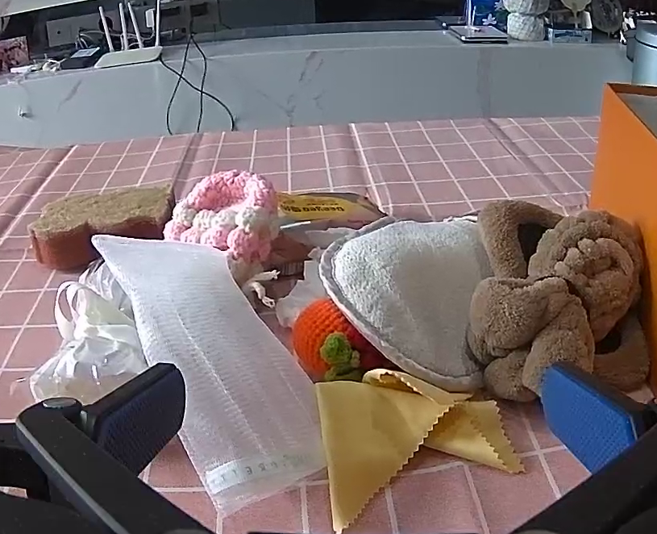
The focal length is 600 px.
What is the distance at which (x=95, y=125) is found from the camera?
1.663 meters

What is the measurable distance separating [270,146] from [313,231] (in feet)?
0.926

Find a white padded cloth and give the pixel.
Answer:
[408,284]

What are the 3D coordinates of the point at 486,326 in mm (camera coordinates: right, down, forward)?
(78, 30, 290)

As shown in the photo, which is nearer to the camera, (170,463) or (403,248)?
(170,463)

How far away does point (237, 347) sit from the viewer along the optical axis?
0.948 ft

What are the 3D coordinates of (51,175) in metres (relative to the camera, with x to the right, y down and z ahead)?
(-0.315, -0.099, 0.627)

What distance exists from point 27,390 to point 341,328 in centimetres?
19.8

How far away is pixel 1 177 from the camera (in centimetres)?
63.5

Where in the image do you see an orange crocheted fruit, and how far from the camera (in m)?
[329, 326], 0.308 m

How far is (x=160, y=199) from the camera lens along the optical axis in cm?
46.6

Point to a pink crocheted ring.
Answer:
[223, 213]

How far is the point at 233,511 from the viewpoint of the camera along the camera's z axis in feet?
0.795

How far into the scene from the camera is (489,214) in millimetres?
346

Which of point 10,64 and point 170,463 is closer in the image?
point 170,463

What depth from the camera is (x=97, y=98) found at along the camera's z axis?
1624 mm

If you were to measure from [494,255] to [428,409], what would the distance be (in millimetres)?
105

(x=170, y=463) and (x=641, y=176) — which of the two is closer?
(x=170, y=463)

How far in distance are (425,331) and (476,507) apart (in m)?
0.094

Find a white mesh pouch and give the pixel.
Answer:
[216,333]

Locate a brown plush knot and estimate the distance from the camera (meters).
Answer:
(553, 294), 0.290 meters

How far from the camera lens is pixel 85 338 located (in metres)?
0.276

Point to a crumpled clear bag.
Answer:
(85, 340)
